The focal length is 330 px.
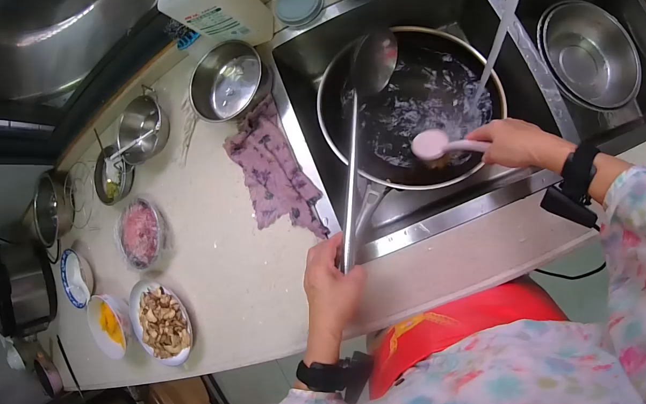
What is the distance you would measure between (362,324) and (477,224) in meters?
0.222

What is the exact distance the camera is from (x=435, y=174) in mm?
553

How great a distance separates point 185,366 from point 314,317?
1.284 ft

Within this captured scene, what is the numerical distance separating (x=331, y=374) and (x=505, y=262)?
0.280 m

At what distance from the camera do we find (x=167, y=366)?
1.901 ft

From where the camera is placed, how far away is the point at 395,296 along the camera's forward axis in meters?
0.447

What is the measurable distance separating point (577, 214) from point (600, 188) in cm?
5.0

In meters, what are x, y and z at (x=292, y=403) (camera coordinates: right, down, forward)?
(-0.043, 0.233, 0.334)

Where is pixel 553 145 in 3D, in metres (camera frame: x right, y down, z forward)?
(0.236, -0.063, 0.279)

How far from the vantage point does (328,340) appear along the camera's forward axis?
1.194 ft

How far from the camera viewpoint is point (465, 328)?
0.318 metres

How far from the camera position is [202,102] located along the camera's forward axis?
51.0 centimetres

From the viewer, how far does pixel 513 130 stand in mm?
331

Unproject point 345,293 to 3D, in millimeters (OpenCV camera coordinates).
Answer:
(26, 108, 383)

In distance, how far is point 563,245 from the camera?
375 millimetres

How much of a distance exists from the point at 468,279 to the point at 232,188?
0.392 metres

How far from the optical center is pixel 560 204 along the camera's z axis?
297 millimetres
